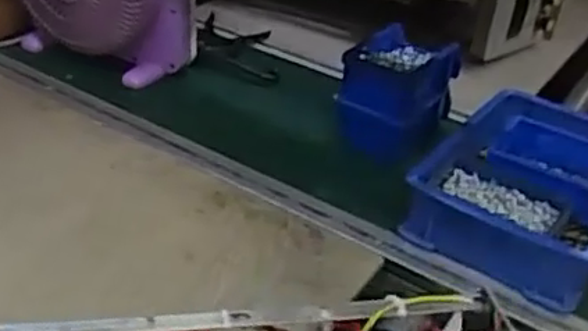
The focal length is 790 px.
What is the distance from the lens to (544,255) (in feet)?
2.88

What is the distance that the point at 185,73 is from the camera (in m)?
1.24

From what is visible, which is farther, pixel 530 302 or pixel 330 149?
pixel 330 149

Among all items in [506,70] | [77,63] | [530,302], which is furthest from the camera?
[506,70]

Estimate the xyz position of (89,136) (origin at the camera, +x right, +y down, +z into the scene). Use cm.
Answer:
(-28.5, -3.9, 107.9)

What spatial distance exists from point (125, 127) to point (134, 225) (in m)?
0.22

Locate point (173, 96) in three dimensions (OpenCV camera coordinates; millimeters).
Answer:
(-188, -107, 1213)

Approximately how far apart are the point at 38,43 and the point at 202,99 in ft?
0.97

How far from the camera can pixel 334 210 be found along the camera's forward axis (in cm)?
101.0

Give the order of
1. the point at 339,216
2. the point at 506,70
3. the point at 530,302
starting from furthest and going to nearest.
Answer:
the point at 506,70, the point at 339,216, the point at 530,302

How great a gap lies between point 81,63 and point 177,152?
0.940 feet

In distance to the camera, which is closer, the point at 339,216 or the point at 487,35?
the point at 339,216

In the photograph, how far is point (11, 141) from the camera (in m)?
1.05

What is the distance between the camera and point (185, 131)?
3.783 ft

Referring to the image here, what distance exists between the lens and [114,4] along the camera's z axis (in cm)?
115.5

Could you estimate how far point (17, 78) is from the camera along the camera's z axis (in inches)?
47.03

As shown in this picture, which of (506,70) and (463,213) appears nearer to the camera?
(463,213)

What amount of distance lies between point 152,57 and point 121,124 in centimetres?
14.8

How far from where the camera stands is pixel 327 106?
1.19 m

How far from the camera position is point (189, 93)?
3.997 ft

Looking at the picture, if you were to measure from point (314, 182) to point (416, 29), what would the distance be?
0.54 meters

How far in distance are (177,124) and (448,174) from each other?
16.04 inches

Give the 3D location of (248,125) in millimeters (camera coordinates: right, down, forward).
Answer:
(-68, -58, 1163)
